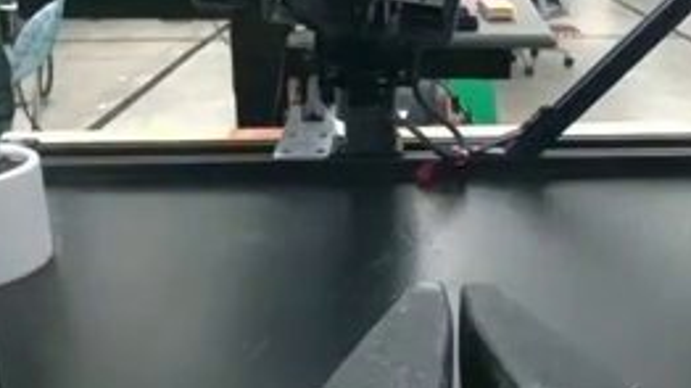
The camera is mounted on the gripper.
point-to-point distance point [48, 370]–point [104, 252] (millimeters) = 161
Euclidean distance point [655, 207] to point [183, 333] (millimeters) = 393
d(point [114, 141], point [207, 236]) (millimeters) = 230
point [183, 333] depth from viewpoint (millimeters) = 501
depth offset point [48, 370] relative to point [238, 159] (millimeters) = -307
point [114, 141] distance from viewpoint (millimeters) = 822
